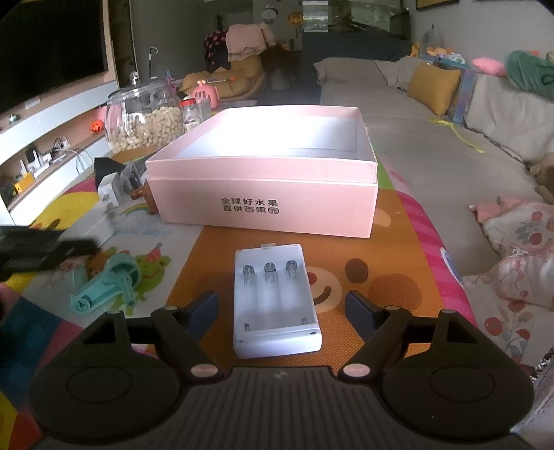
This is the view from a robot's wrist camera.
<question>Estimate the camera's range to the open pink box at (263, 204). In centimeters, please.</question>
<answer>20.6</answer>
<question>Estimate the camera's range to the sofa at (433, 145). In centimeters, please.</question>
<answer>58.6</answer>
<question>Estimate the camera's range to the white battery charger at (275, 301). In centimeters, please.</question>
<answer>13.4</answer>
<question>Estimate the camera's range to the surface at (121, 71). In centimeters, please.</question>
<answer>205.5</answer>
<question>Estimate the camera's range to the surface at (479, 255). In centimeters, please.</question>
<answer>27.9</answer>
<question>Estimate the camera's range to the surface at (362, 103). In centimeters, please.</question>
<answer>107.1</answer>
